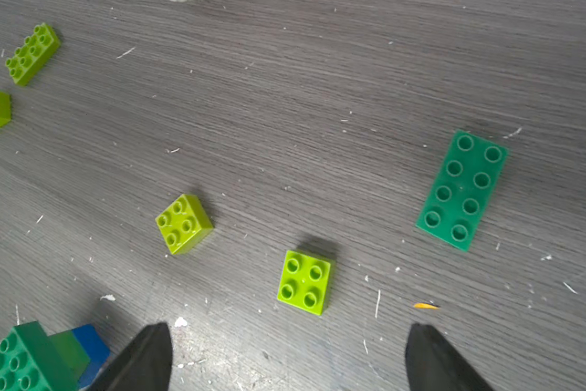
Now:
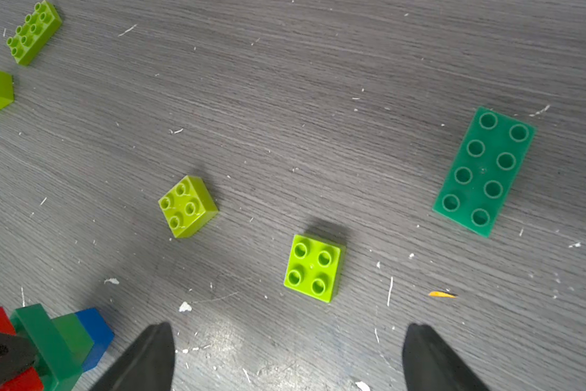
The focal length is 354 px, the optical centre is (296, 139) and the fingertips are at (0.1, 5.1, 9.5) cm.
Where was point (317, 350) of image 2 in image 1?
[309, 362]
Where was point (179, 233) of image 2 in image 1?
[175, 250]
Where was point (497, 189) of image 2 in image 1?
[474, 207]
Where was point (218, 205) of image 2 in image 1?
[213, 222]
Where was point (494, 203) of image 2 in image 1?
[472, 219]
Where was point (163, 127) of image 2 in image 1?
[159, 147]
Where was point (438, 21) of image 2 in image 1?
[419, 49]
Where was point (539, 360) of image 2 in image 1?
[516, 367]
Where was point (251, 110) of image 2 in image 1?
[245, 131]
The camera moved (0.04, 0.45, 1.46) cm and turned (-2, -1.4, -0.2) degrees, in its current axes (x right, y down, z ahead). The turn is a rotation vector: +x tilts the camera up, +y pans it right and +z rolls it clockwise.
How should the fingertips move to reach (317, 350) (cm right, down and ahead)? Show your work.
Match in image 1: (309, 362)
Lens distortion: small
With the camera's turn undone = (309, 362) rotated by (2, 1.4, 0.2) degrees = (317, 345)
Parallax in y = 345 - 350 = -5 px, too small to triangulate
Depth by eye ≈ 23.5 cm
Right of the camera ≈ 1.4 cm
Down from the camera ≈ 13.1 cm
Offset = (right, down, depth) - fingertips = (1.4, 13.1, 23.5) - (0.1, 5.1, 9.5) = (1.3, 8.0, 14.0) cm
If I closed now, would that point be between the fingertips? no
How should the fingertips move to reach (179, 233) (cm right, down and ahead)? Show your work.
Match in image 1: (175, 250)
Lens distortion: small
With the camera's turn undone = (175, 250) rotated by (2, 1.4, 0.2) degrees = (185, 235)
Parallax in x = 185 - 179 = 6 px, too small to triangulate
Depth by eye ≈ 26.8 cm
Right of the camera ≈ -8.9 cm
Down from the camera ≈ 6.6 cm
Offset = (right, down, depth) - fingertips = (-8.9, 6.6, 26.8) - (0.1, 5.1, 9.5) = (-9.0, 1.5, 17.3) cm
If I closed now, would that point be between the fingertips? no
